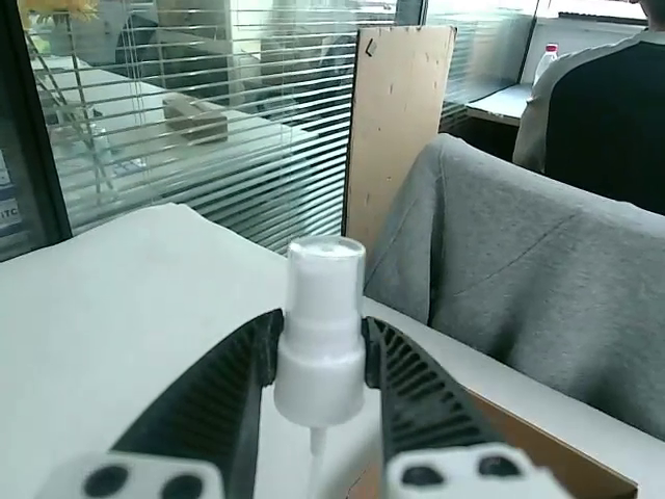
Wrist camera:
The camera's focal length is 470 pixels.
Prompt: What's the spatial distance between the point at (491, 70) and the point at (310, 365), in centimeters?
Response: 175.2

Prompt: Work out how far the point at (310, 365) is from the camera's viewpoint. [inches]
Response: 4.9

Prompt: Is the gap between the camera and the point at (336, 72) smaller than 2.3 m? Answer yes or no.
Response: Yes

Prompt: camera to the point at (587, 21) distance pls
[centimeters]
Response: 172.7

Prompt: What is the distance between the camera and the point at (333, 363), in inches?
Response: 5.0

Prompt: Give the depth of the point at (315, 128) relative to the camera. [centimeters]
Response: 108.6

